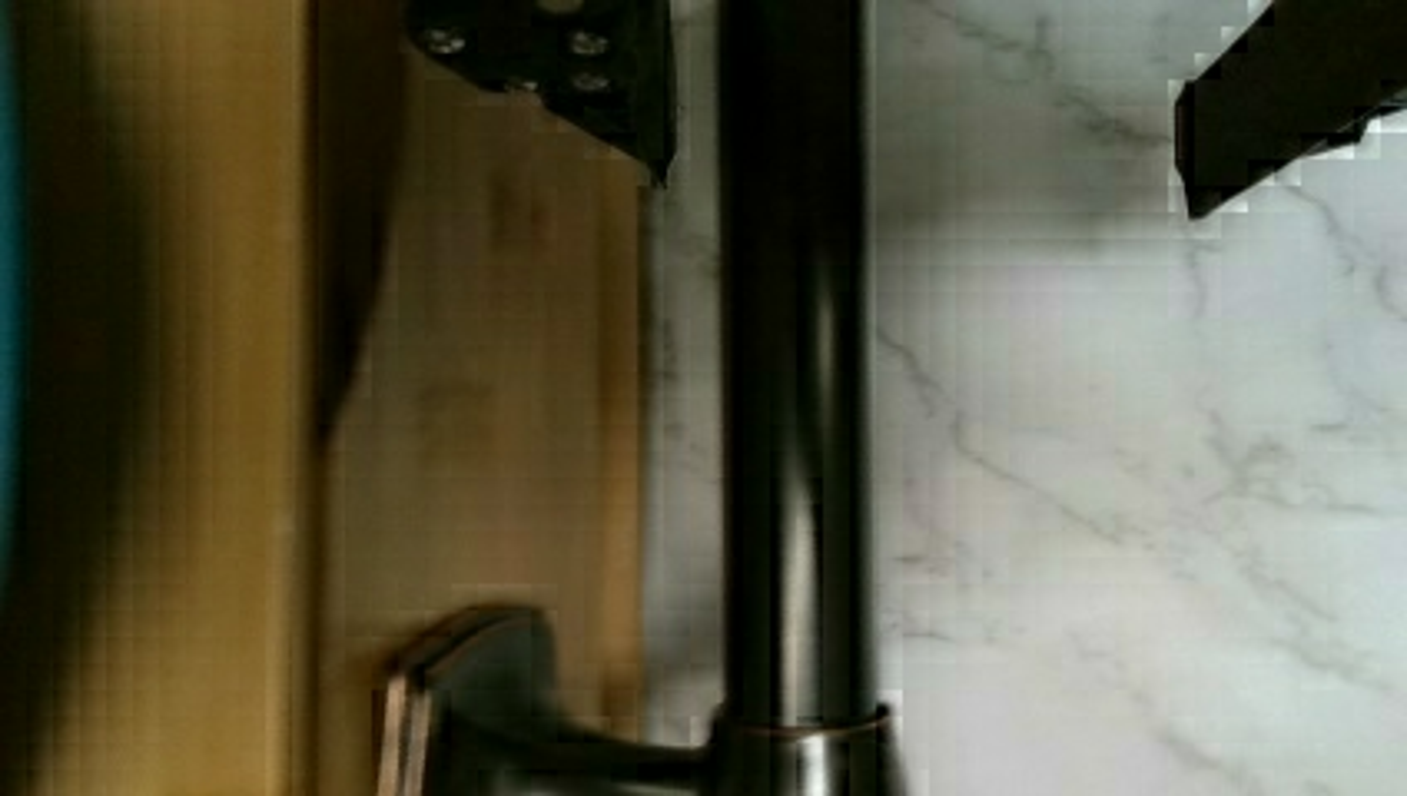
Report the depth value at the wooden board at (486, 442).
15.8 centimetres

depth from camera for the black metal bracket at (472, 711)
13.6 centimetres

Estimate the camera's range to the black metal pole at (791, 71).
13.7 centimetres

